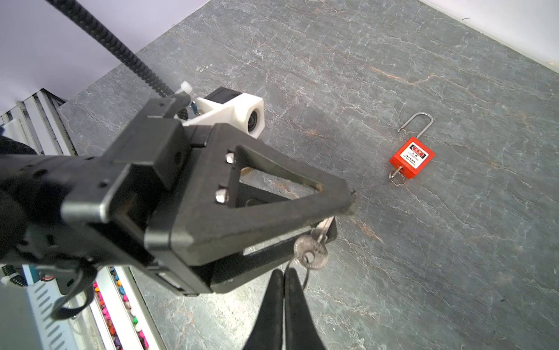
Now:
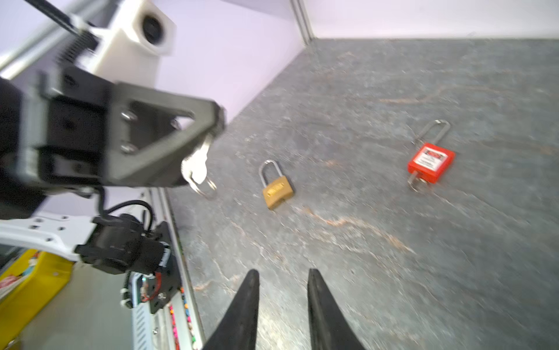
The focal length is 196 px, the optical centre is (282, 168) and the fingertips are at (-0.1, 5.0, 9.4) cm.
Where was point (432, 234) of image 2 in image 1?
[399, 226]
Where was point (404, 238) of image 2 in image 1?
[376, 228]
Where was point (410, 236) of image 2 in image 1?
[381, 226]
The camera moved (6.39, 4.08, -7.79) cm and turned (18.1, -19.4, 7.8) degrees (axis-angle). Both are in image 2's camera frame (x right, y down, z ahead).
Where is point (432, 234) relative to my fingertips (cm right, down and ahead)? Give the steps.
In image 1: (399, 226)
Lens distortion: small
Corrected for the turn = (399, 226) rotated by (-18.1, 19.4, -7.8) degrees = (577, 311)
Disparity in x = 577 - 432 = 145 px
Pixels from centre = 577 - 282 = 295 px
Depth = (focal length · move right - pixels from centre · move ahead) / disparity = (196 · 6.39 - 295 · (-7.79)) / 145 = (1252.44 - (-2298.05)) / 145 = 3550.49 / 145 = 24.5 cm
Right of the camera ≈ 18.7 cm
Down from the camera ≈ 7.7 cm
From the fingertips = (right, down, depth) - fingertips = (18.7, 7.7, 24.5) - (-0.1, 5.0, 9.4) = (18.8, 2.7, 15.1) cm
Between the fingers? no
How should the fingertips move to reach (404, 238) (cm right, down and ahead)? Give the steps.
In image 1: (376, 228)
Lens distortion: small
Corrected for the turn = (376, 228) rotated by (-18.1, 19.4, -7.8) degrees = (529, 313)
Disparity in x = 529 - 404 = 125 px
Pixels from centre = 529 - 282 = 247 px
Depth = (focal length · move right - pixels from centre · move ahead) / disparity = (196 · 6.39 - 247 · (-7.79)) / 125 = (1252.44 - (-1924.13)) / 125 = 3176.57 / 125 = 25.4 cm
Right of the camera ≈ 15.8 cm
Down from the camera ≈ 8.5 cm
From the fingertips = (right, down, depth) - fingertips = (15.8, 8.5, 25.4) - (-0.1, 5.0, 9.4) = (15.9, 3.5, 16.0) cm
Between the fingers? no
